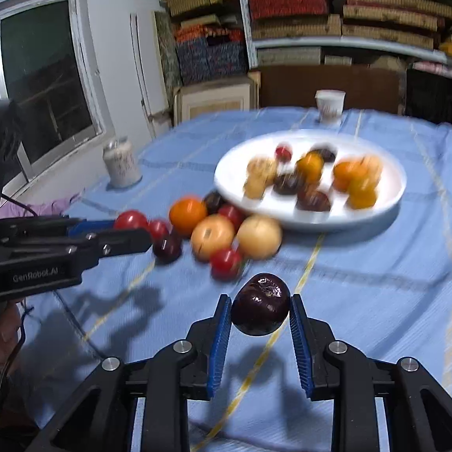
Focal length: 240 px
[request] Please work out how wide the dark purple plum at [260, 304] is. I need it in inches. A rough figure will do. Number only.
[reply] 1
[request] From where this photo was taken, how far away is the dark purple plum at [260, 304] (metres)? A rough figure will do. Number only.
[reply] 0.11
